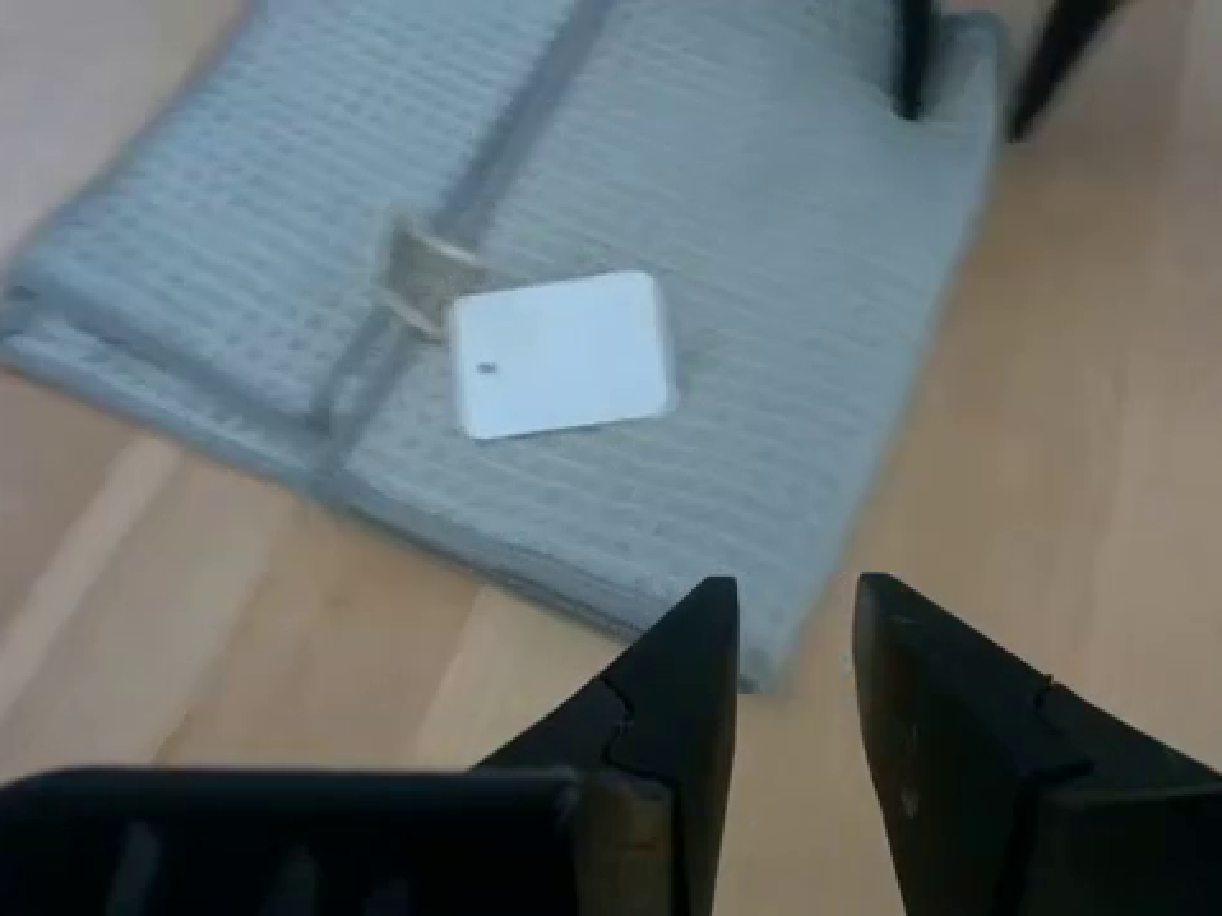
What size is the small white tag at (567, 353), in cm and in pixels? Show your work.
Real size ≈ 5.4 cm
Edges: (455, 369), (670, 340)
Size in pixels = √((670 − 455)² + (369 − 340)²) = 217 px
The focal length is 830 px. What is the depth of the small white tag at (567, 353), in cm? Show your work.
Distance = focal length × real size ÷ size in pixels = 830 × 5.4 ÷ 217 = 20.7 cm
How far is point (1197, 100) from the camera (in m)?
0.256
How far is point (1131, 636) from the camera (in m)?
0.195
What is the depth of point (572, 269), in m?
0.217
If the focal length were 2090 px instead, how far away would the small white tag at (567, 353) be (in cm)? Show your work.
Distance = focal length × real size ÷ size in pixels = 2090 × 5.4 ÷ 217 = 52.0 cm
